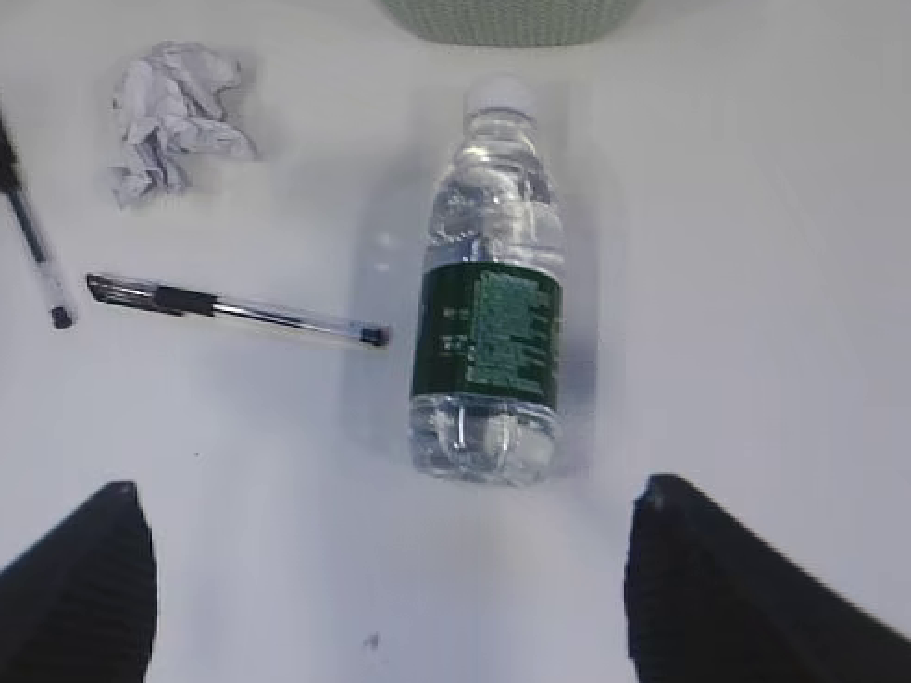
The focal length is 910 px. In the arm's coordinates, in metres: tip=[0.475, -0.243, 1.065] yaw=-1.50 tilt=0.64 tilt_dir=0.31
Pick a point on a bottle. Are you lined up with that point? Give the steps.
Bottle: at (486, 424)
Spot straight below the gripper: (484, 494)
Error right in the picture ≈ 0.004 m
Error up in the picture ≈ 0.027 m
Picture right, in the arm's axes = (cos(yaw), sin(yaw)) = (cos(-1.50), sin(-1.50)) = (0.071, -0.997)
Picture up, in the arm's axes = (-sin(yaw), cos(yaw)) = (0.997, 0.071)
Move = error right * picture right + error up * picture up = 0.004 * (0.071, -0.997) + 0.027 * (0.997, 0.071) = (0.027, -0.002) m
Goal = tip + move = (0.475, -0.243) + (0.027, -0.002) = (0.502, -0.245) m
Distance to move = sqrt(0.027^2 + (-0.002)^2) = 0.027 m
Lined up (within 0.02 m)? 0.027 >= 0.02, so no
